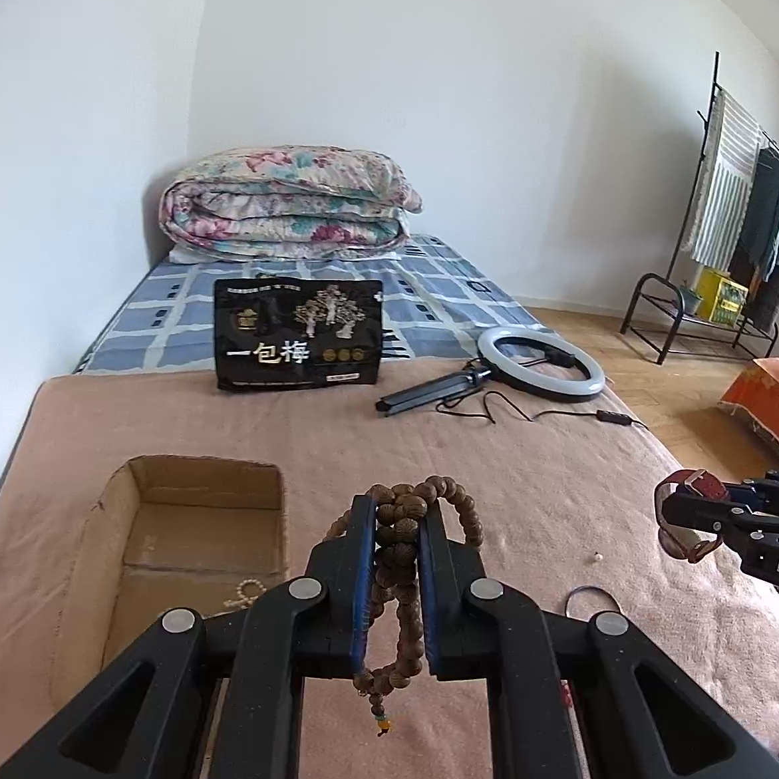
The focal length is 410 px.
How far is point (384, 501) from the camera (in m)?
0.12
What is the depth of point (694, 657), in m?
0.28
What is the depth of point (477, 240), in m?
1.70
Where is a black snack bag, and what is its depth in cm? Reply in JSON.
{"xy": [282, 332], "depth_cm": 53.0}
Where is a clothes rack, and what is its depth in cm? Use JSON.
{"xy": [670, 308], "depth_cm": 166.6}
